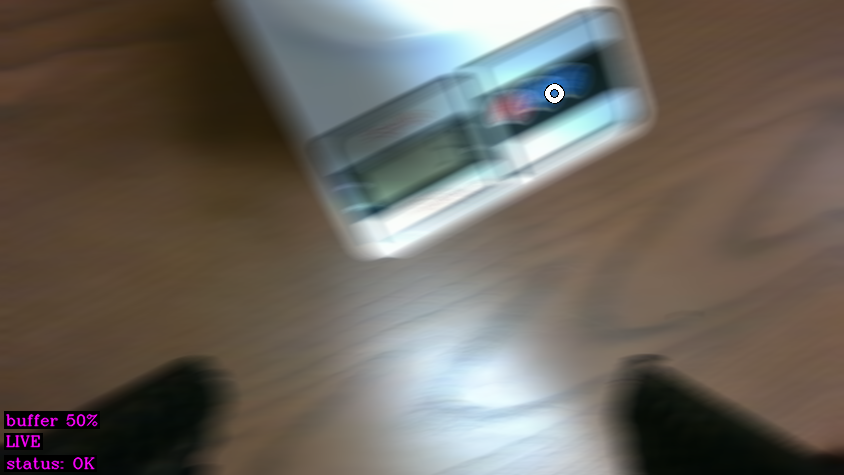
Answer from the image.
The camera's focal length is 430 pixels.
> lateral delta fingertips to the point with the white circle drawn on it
Right by 60 millimeters.
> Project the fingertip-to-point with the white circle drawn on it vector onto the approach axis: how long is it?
137 millimeters.
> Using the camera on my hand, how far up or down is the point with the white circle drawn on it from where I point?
Up by 45 millimeters.
